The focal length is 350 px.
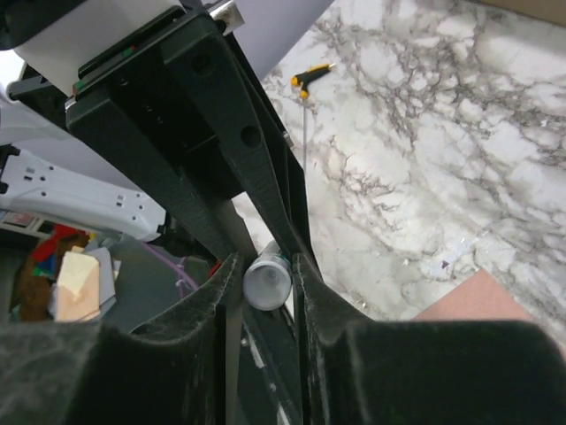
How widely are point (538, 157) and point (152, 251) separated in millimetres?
675

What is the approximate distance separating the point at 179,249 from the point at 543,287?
0.469 m

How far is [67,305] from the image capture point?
2.752 ft

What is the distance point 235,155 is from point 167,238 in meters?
0.404

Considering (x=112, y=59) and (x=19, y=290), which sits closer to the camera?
(x=112, y=59)

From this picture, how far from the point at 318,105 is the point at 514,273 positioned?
1.294 ft

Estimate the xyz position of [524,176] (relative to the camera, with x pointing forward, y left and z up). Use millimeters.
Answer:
(388, -270, 43)

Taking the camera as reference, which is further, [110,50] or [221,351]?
[110,50]

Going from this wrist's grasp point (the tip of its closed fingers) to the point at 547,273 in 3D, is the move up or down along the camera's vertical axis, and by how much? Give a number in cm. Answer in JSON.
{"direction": "down", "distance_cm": 4.0}

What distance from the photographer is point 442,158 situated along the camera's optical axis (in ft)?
1.474

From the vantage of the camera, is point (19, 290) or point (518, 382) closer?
point (518, 382)

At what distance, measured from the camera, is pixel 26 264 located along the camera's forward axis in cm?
259.6

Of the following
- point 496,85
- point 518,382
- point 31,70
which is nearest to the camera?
point 518,382

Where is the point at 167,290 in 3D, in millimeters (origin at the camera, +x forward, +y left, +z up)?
(681, 233, -149)

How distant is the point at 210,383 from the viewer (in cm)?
7.3

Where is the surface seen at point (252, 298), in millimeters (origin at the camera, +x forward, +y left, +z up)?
(136, 13, -33)

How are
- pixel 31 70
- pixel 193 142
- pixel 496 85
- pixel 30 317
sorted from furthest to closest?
pixel 30 317
pixel 496 85
pixel 31 70
pixel 193 142

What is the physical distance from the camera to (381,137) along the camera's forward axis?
0.513 metres

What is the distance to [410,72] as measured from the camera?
519 millimetres

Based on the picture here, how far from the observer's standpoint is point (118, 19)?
12.5cm

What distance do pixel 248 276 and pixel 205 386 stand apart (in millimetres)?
68

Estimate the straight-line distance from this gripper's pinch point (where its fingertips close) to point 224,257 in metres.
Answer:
0.023

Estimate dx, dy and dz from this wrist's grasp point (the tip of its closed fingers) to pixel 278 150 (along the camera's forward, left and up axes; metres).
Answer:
(0.023, -0.002, 0.052)

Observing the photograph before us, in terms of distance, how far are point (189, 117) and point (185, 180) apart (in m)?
0.027

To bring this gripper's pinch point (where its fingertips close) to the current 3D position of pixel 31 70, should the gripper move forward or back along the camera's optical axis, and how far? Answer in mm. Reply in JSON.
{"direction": "forward", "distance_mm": 82}

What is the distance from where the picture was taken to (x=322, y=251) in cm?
51.1

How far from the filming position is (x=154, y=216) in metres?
0.496
